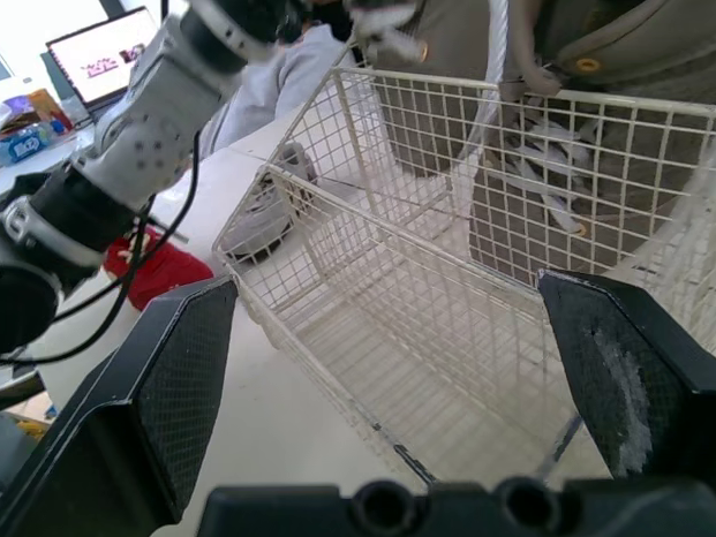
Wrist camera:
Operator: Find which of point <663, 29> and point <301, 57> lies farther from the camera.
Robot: Point <301, 57>
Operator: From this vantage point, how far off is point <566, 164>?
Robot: ~205 mm
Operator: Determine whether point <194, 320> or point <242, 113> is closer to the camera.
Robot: Point <194, 320>
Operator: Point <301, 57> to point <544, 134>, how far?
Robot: ~790 mm
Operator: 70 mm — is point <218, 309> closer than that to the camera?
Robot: No
